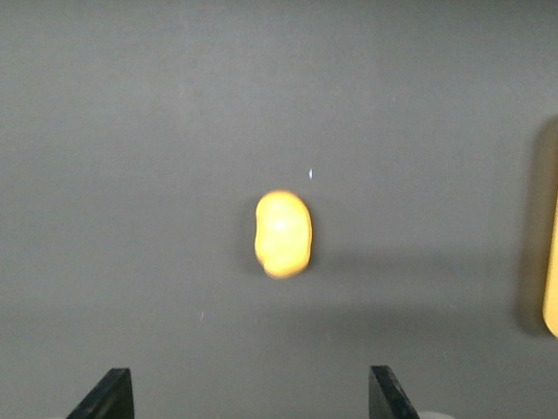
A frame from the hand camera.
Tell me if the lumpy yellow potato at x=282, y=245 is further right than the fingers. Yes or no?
yes
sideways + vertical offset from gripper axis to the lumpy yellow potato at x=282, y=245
It's 0.015 m right and 0.032 m up.
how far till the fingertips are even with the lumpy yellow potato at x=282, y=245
Estimated 0.277 m.
